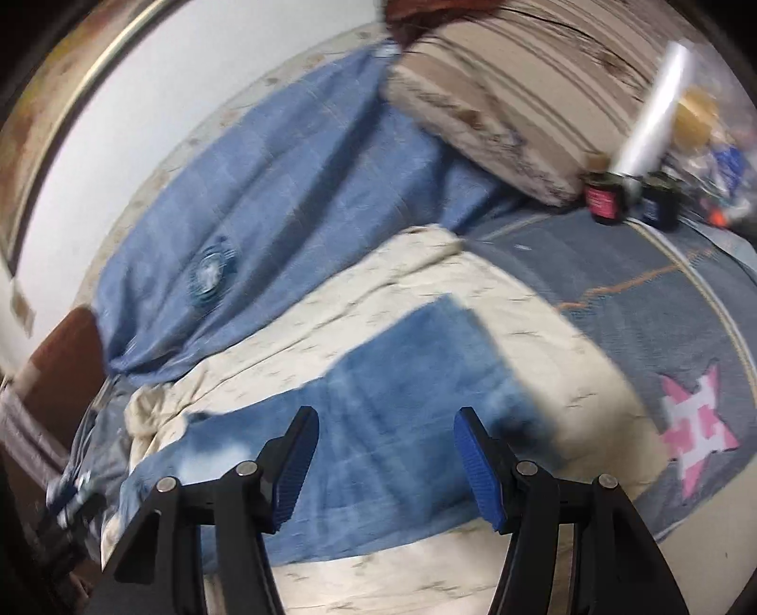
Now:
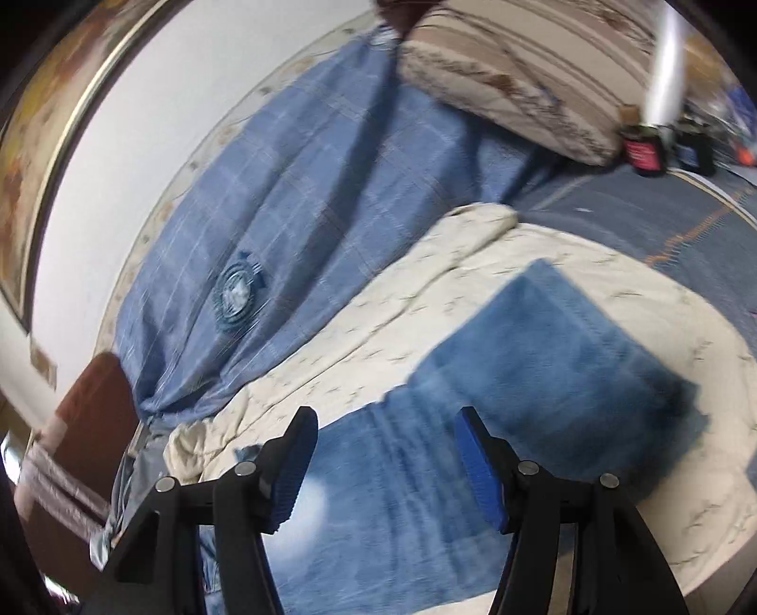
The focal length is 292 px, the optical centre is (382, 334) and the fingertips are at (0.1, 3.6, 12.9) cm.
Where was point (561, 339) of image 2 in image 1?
[448, 364]
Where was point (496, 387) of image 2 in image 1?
[388, 395]
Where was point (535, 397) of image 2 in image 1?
[416, 409]
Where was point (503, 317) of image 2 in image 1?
[407, 337]
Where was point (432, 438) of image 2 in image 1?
[329, 424]
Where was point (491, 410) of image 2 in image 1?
[380, 413]
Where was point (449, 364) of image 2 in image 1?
[357, 368]
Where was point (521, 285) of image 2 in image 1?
[427, 313]
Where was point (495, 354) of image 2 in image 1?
[395, 367]
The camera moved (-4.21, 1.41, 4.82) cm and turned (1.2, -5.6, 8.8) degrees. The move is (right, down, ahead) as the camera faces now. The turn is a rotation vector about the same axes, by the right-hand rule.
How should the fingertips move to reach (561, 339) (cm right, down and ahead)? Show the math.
Match in image 1: (448, 364)
Lens distortion: too large to triangulate
Estimated depth ≈ 16.3 cm
Right of the camera ≈ 11.6 cm
Down from the camera ≈ 0.3 cm
Offset = (right, down, depth) - fingertips = (11.6, 0.3, 16.3) - (0.1, 3.6, 12.9) = (11.5, -3.3, 3.4) cm
Between the fingers? no
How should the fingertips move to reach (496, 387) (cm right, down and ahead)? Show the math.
Match in image 1: (388, 395)
Lens distortion: too large to triangulate
Estimated depth ≈ 17.8 cm
Right of the camera ≈ 7.4 cm
Down from the camera ≈ 3.5 cm
Offset = (right, down, depth) - fingertips = (7.4, 3.5, 17.8) - (0.1, 3.6, 12.9) = (7.3, -0.1, 4.9) cm
Between the fingers? no
